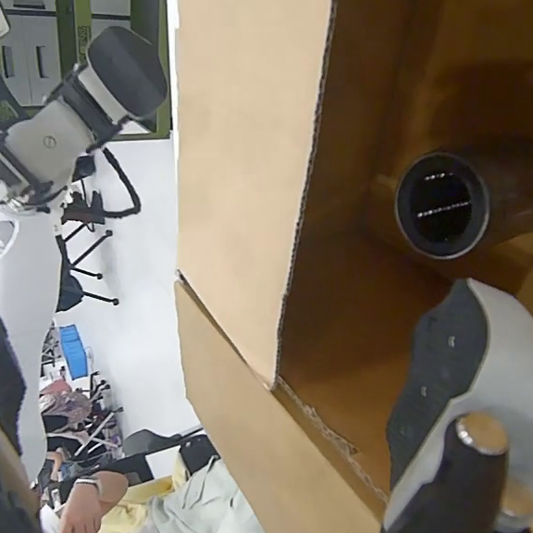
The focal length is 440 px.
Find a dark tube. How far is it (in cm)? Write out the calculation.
Location: (510, 189)
Edge pixels: (464, 145), (499, 243)
Apparent span = √((499 − 464)² + (243 − 145)²) = 104 px
Real span ≈ 4.8 cm
Distance from the camera = focal length × real span ÷ apparent span = 440 × 4.8 ÷ 104 = 20.3 cm
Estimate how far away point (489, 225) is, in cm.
18.6
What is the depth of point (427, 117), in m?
0.27
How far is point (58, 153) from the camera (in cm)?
30.7
